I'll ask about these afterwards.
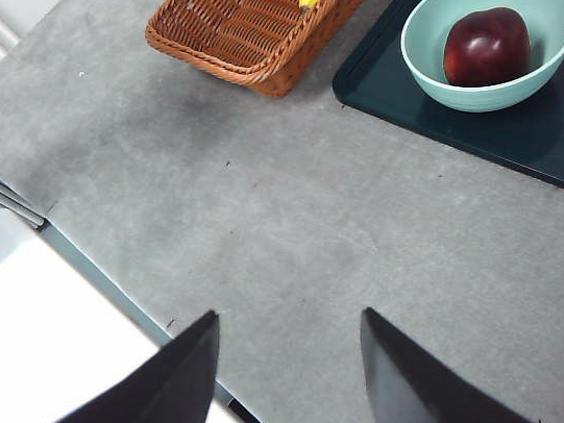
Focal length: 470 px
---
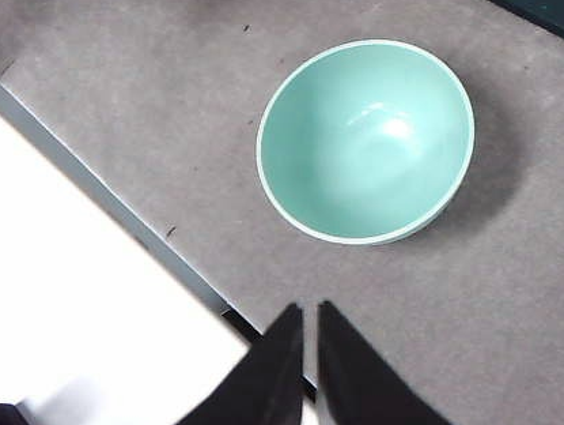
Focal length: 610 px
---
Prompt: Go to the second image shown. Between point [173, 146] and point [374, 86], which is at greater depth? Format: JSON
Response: {"answer": "point [173, 146]"}

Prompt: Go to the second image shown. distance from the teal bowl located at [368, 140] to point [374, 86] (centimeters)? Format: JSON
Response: {"answer_cm": 3.4}

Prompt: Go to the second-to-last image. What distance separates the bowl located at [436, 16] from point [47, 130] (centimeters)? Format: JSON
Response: {"answer_cm": 46.5}

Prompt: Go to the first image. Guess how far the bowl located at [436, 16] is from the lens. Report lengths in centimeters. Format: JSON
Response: {"answer_cm": 38.8}

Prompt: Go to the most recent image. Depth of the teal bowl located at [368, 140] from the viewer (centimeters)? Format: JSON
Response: {"answer_cm": 37.8}

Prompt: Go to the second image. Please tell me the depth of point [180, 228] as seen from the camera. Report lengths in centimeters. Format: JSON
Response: {"answer_cm": 41.1}

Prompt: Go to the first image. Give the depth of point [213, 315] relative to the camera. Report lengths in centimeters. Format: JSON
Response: {"answer_cm": 12.5}

